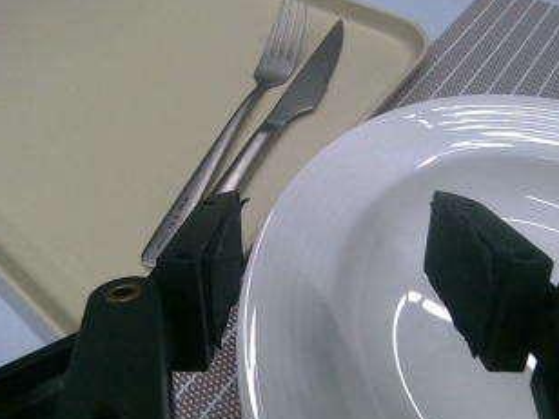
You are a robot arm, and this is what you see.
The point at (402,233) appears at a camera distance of 16.6 centimeters.
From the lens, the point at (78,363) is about 5.6 centimeters away.
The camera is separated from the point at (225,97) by 24.4 centimeters.
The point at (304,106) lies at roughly 22.7 centimeters from the camera.
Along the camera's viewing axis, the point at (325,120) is 22.3 centimeters out.
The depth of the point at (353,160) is 16.6 centimeters.
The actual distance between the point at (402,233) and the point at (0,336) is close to 17.5 centimeters.
